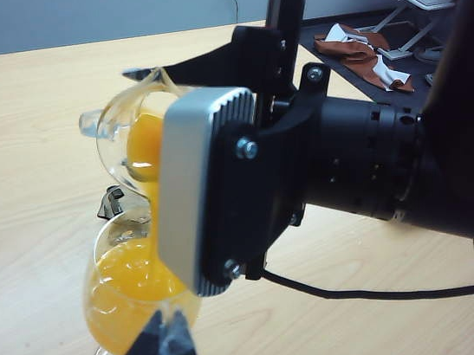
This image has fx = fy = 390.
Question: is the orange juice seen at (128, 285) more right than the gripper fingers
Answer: No.

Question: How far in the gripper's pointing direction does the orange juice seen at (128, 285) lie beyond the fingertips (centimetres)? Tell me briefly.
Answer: 11cm along the approach axis.

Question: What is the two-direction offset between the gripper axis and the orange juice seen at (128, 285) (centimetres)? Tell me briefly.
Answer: Go 4cm left and 10cm down.

